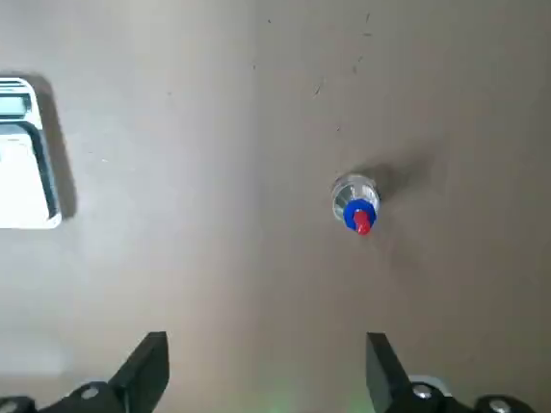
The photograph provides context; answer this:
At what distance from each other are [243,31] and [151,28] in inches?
4.50

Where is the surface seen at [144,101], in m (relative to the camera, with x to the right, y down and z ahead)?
(-0.171, -0.138, 0.495)

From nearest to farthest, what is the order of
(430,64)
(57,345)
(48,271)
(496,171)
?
(430,64), (496,171), (48,271), (57,345)

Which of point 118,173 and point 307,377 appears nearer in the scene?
point 118,173

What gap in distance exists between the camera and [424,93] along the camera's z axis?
17.94 inches

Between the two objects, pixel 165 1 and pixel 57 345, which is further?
pixel 57 345

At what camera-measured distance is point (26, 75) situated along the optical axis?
1.643 ft

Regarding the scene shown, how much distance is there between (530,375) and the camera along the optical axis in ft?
1.850

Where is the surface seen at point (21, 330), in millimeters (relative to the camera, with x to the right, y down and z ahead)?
(-423, 208, 633)

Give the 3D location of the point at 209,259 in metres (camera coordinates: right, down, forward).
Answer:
(-0.097, 0.079, 0.557)

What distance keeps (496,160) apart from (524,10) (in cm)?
17.5

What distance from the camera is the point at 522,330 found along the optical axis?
0.541 meters

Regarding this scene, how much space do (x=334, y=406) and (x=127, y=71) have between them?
0.602m

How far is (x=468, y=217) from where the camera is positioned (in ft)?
1.631

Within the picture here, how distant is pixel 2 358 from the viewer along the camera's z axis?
2.154 ft

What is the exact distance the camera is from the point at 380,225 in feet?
1.686

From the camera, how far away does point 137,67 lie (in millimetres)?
483

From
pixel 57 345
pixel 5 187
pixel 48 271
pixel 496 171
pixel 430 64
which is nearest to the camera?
pixel 430 64

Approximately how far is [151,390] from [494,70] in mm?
493

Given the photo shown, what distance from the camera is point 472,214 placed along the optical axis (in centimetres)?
49.6

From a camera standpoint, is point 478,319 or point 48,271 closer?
point 478,319

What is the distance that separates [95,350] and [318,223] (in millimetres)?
436

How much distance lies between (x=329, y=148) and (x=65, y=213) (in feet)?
1.296
